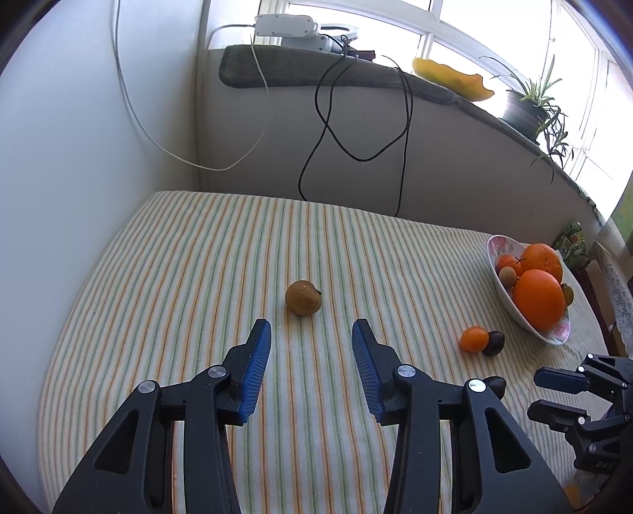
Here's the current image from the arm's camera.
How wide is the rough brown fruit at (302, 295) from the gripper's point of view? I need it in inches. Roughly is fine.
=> 1 inch, roughly.
